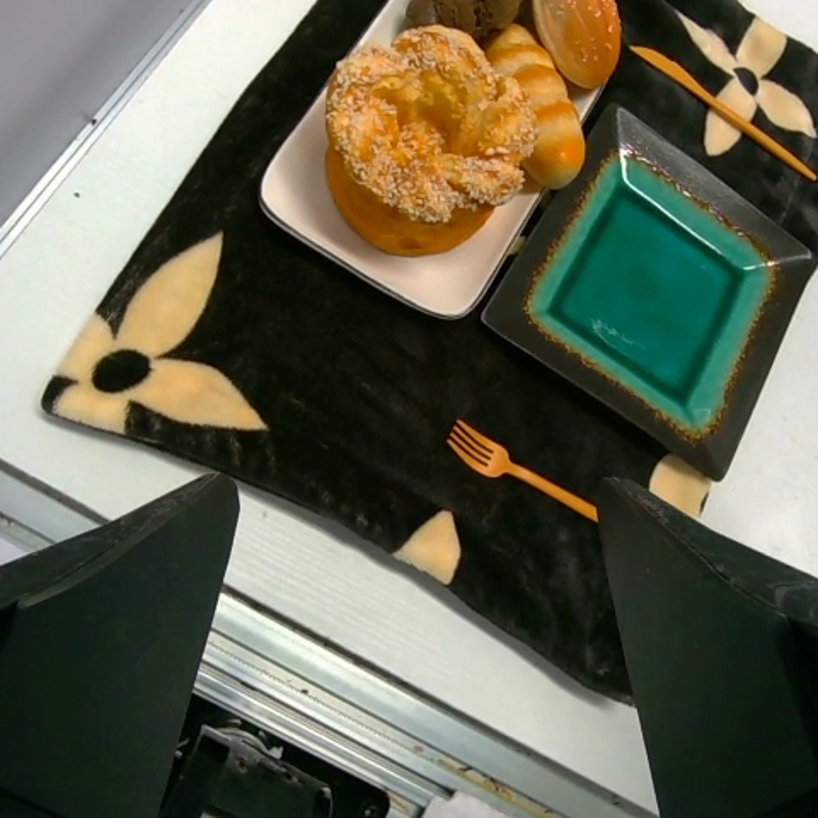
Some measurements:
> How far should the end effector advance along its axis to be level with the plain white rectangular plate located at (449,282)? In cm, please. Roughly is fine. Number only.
26
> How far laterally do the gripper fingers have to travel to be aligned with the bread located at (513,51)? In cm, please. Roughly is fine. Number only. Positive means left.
-5
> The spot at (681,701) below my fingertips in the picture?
yes
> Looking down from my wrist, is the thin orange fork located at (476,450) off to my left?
no
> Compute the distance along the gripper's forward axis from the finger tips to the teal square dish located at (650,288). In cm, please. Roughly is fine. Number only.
30
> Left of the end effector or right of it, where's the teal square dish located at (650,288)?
right
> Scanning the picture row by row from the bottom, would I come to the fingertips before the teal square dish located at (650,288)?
yes
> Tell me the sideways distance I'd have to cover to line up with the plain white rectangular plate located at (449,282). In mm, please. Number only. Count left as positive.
-10
